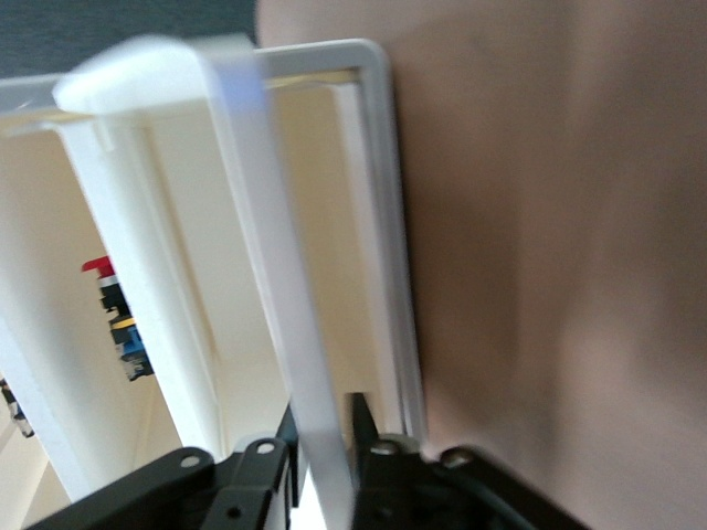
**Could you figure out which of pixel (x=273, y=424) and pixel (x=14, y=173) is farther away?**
That would be pixel (x=273, y=424).

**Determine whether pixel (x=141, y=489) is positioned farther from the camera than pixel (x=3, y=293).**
No

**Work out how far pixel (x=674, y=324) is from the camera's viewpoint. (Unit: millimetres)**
It's about 109 mm away.

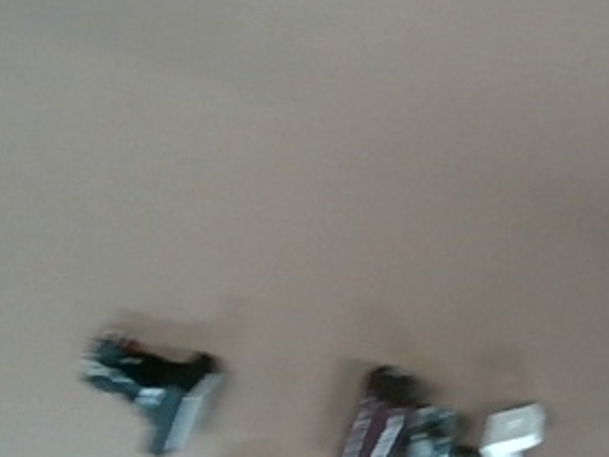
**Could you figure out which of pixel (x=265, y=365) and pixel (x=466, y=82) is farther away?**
That would be pixel (x=265, y=365).

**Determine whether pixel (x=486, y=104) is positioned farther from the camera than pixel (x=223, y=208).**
No

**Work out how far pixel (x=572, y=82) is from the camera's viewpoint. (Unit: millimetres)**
It's about 342 mm away.

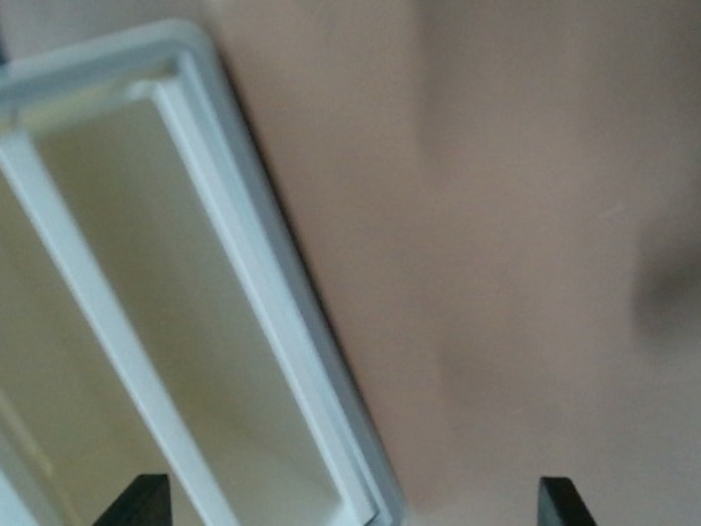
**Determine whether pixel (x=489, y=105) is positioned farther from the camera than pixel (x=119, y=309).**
No

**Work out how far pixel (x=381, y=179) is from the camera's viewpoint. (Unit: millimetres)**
It's about 219 mm away.

